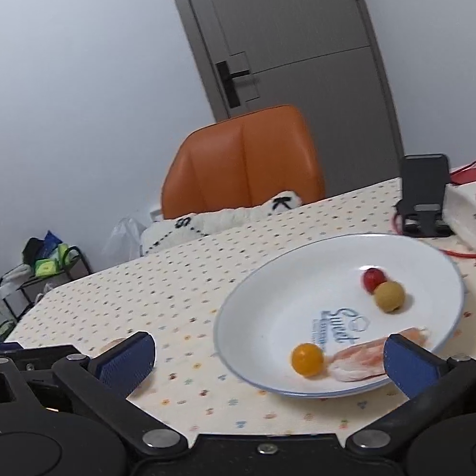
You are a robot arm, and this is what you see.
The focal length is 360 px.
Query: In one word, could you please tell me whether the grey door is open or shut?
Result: Shut
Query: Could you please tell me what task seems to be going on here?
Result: A gripper seems to be picking up or placing small food items on a plate.
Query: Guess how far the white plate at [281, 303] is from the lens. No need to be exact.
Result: 345 mm
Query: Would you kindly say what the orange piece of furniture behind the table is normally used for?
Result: Sitting on
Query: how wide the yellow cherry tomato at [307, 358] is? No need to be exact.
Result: 25 mm
